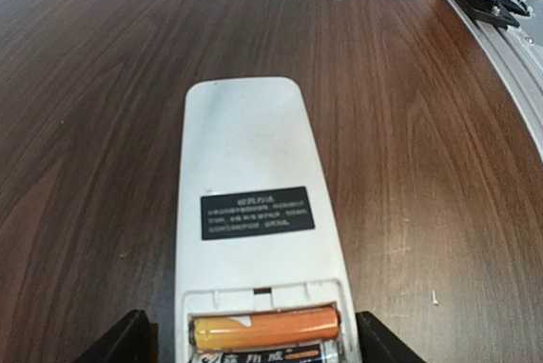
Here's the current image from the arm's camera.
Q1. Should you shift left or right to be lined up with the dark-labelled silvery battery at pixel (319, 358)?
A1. right

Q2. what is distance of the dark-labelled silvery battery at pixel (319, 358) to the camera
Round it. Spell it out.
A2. eight centimetres

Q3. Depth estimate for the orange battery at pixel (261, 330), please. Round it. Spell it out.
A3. eight centimetres

